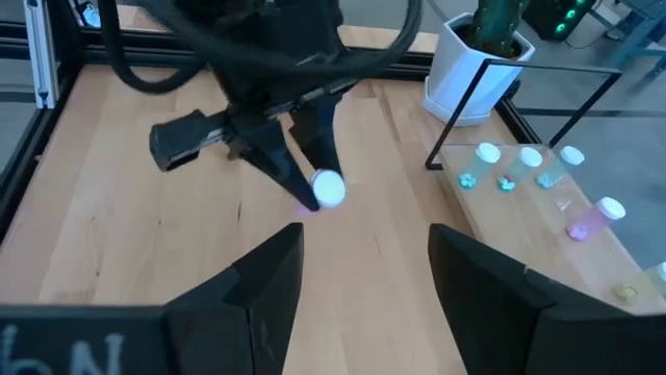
(1) Approaching the pink-topped bottle at (607, 211) to sweep it apart from the white ribbed cap at (489, 152): come at it from the left or right, in camera terms?
Solution: left
(2) If the white ribbed cap at (489, 152) got shoved toward the pink-topped bottle at (607, 211), would it move to the right from the camera's view?
Solution: yes
(3) Scanning this image right to left, as in Arabic, would you reach the white-topped bottle at (569, 159) after or before the centre?
Solution: before
